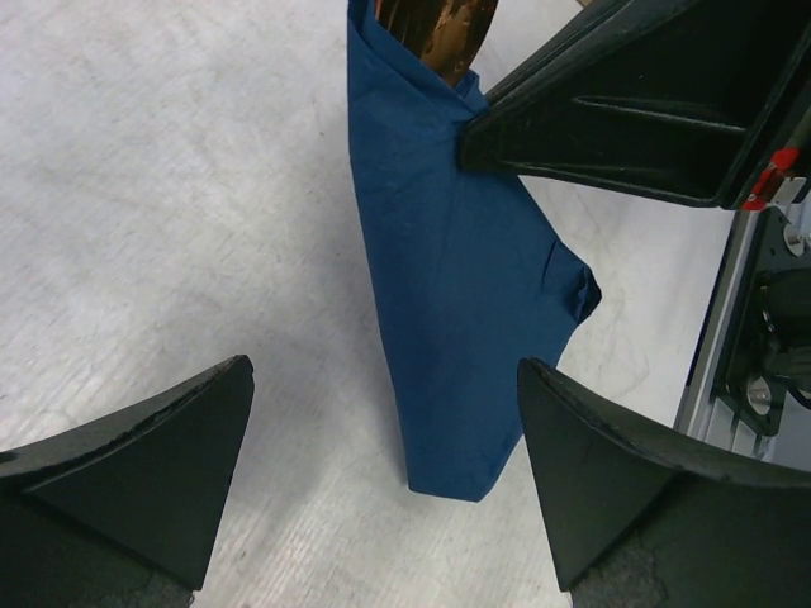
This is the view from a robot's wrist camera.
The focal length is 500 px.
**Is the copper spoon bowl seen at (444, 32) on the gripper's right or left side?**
right

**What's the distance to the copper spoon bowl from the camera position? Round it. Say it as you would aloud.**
five inches

